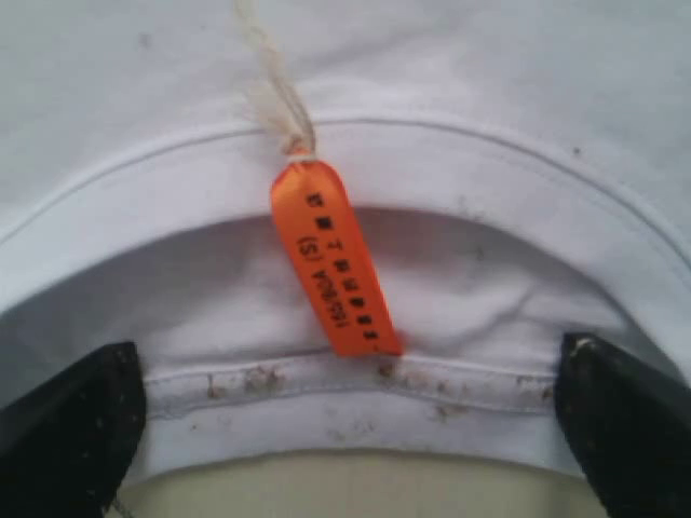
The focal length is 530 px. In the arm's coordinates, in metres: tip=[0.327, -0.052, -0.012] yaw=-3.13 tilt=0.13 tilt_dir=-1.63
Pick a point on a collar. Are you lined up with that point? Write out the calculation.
Collar: pixel (356, 400)
Where the gripper would land: (350, 368)
Offset right in the image: about 0.002 m
Offset up in the image: about -0.009 m
Image right, in the arm's axes = (cos(yaw), sin(yaw)) = (cos(-3.13), sin(-3.13)) = (-1.000, -0.012)
Image up, in the arm's axes = (-sin(yaw), cos(yaw)) = (0.012, -1.000)
Move = offset right * image right + offset up * image up = 0.002 * (-1.000, -0.012) + (-0.009) * (0.012, -1.000) = (-0.002, 0.009) m
Target = tip + move = (0.327, -0.052) + (-0.002, 0.009) = (0.325, -0.043) m
Length of the move = sqrt((-0.002)^2 + 0.009^2) = 0.009 m
Lined up (within 0.02 m)? 0.009 < 0.02, so yes
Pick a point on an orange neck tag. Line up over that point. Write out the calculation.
Orange neck tag: pixel (333, 260)
Where the gripper would land: (350, 368)
Offset right in the image: about -0.004 m
Offset up in the image: about 0.030 m
Image right, in the arm's axes = (cos(yaw), sin(yaw)) = (cos(-3.13), sin(-3.13)) = (-1.000, -0.012)
Image up, in the arm's axes = (-sin(yaw), cos(yaw)) = (0.012, -1.000)
Move = offset right * image right + offset up * image up = -0.004 * (-1.000, -0.012) + 0.030 * (0.012, -1.000) = (0.004, -0.030) m
Target = tip + move = (0.327, -0.052) + (0.004, -0.030) = (0.331, -0.082) m
Length of the move = sqrt(0.004^2 + (-0.030)^2) = 0.030 m
Lined up to begin with (within 0.02 m)? 0.030 >= 0.02, so no
